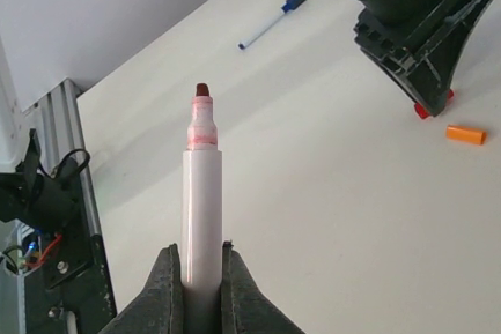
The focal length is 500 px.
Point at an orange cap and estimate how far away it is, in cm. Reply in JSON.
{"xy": [459, 133], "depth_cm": 42.1}
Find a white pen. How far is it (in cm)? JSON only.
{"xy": [200, 249], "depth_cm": 11.0}
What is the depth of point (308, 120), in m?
0.53
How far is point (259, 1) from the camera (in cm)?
68.5
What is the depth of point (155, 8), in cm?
81.4
